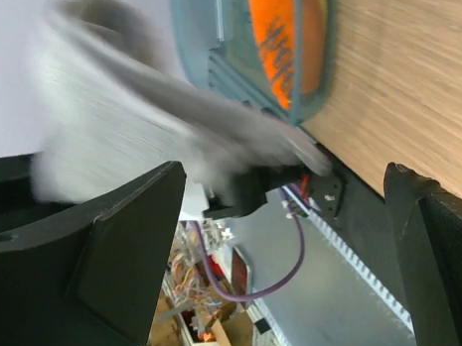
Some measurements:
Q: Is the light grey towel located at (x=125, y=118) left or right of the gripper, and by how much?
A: left: 3.7 in
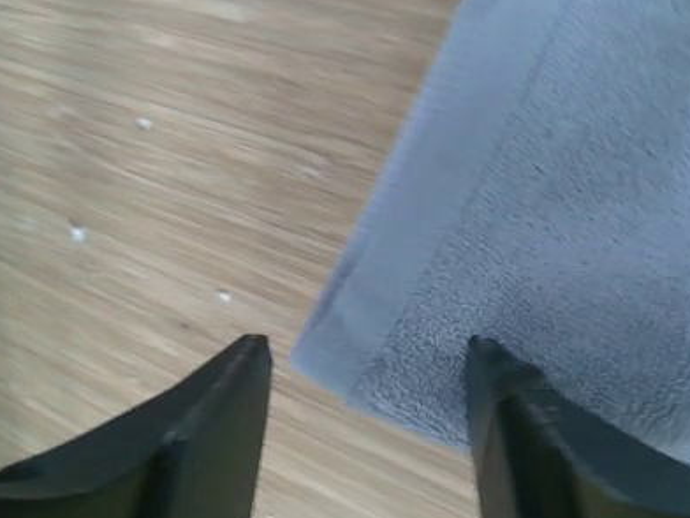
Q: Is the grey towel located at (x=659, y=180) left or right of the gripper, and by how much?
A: right: 2.3 in
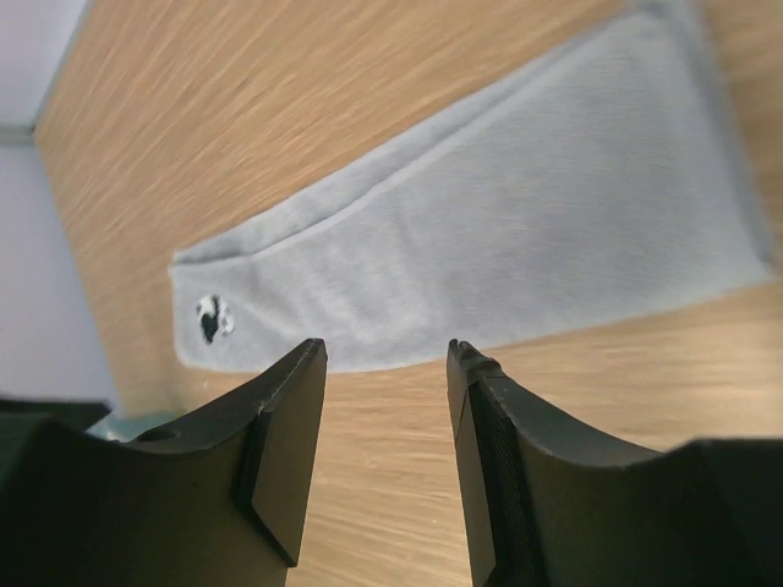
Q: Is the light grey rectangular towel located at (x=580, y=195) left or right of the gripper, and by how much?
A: right: 3.6 in
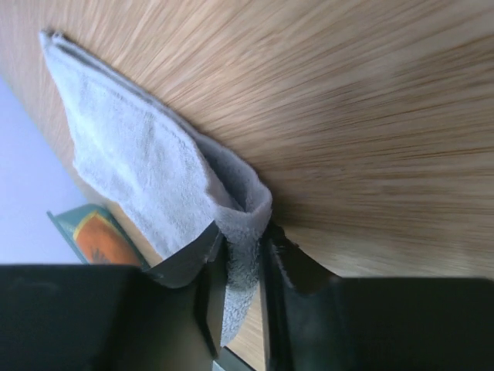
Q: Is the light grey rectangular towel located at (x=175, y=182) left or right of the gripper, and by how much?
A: left: 1.6 in
